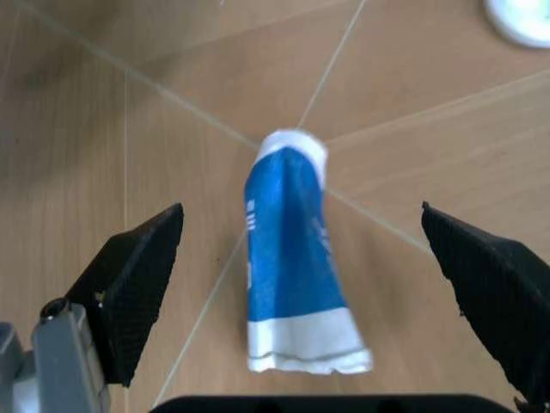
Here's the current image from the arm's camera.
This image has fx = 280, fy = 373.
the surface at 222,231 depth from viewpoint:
9.1 inches
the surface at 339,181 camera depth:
9.4 inches
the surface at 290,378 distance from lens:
7.5 inches
